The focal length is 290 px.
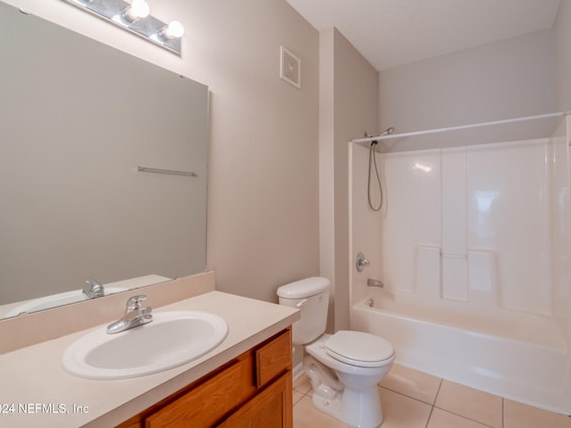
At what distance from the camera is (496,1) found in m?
1.91

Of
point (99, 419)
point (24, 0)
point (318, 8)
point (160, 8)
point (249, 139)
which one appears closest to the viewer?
point (99, 419)

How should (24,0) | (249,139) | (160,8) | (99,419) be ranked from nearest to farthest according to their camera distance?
(99,419) → (24,0) → (160,8) → (249,139)

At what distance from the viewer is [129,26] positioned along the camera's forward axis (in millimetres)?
1189

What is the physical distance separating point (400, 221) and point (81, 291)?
8.48ft

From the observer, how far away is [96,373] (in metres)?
0.74

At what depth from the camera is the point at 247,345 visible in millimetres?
942

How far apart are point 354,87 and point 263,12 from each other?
105cm

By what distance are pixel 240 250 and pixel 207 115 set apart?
0.74 m

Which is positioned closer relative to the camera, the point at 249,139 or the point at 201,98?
the point at 201,98

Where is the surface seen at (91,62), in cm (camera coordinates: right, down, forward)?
(-71, -56, 109)

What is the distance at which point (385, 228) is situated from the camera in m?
2.90

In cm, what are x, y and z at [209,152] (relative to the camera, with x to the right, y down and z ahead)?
(-39, -32, 150)

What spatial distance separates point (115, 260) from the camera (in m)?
1.16

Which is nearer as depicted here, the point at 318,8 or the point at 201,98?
the point at 201,98

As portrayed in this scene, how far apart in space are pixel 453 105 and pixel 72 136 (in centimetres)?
291

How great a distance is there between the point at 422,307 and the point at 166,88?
2.67 m

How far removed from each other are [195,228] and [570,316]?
7.40 ft

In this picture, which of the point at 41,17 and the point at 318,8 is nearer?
the point at 41,17

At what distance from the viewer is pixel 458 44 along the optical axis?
2.46 meters

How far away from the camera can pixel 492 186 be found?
238 centimetres

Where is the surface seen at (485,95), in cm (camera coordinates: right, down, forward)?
(179, -106, 248)

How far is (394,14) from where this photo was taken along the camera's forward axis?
6.81 feet
